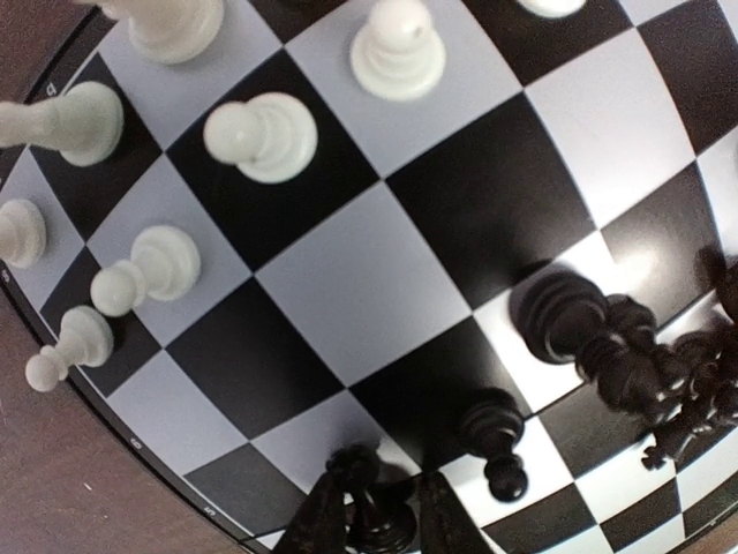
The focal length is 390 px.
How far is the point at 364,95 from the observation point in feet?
0.208

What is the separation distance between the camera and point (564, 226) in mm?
70

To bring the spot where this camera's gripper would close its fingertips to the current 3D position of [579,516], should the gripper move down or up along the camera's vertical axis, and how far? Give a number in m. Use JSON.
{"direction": "down", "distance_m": 0.020}

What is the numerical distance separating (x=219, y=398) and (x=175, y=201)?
0.153ft

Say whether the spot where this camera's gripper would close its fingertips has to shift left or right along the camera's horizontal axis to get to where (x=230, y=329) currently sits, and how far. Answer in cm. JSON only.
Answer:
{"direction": "left", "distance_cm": 3.3}

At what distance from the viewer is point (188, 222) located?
0.071 metres

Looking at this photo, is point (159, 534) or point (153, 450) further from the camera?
point (159, 534)

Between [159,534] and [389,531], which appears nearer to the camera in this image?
[389,531]

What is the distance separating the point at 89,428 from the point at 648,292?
0.184 m

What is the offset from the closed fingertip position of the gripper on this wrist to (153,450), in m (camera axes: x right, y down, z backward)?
(-0.066, -0.006, 0.000)

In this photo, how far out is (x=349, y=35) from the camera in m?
0.059

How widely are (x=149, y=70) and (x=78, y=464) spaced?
0.159 metres

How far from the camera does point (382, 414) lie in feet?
0.279

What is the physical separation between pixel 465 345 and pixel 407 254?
0.075ft

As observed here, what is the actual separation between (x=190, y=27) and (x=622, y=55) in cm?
8.2

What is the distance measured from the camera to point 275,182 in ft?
0.226

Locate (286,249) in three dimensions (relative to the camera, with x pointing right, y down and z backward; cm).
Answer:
(-1.8, -0.7, -7.3)

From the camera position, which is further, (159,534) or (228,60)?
(159,534)

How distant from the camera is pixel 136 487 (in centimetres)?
12.3

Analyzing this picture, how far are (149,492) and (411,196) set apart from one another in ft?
0.491

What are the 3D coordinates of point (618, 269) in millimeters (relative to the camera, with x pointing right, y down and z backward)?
(51, -4, -72)

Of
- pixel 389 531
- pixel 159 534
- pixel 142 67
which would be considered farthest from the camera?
pixel 159 534

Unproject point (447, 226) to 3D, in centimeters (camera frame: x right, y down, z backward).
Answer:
(1.3, -1.1, -7.1)

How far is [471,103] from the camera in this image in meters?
0.063

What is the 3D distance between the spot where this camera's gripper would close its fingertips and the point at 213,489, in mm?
51

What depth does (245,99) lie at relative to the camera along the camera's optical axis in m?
0.064

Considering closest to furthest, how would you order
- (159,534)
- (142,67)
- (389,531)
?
(142,67) → (389,531) → (159,534)
